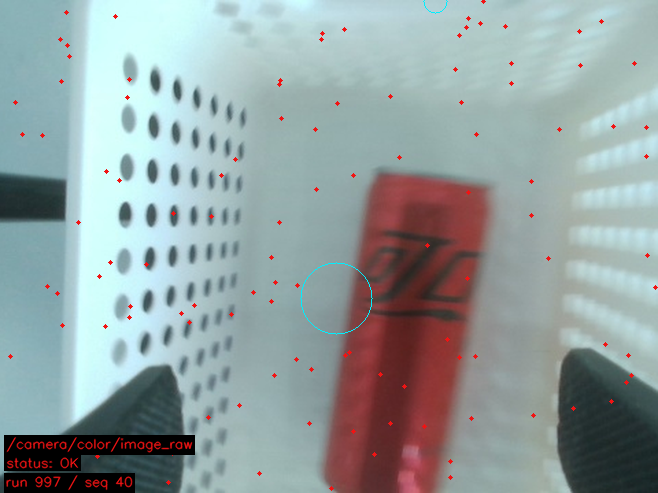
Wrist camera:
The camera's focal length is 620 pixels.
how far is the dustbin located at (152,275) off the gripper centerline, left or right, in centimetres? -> 7.2cm left
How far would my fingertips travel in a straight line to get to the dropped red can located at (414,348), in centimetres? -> 10.4cm
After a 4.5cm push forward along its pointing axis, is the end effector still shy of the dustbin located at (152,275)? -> yep
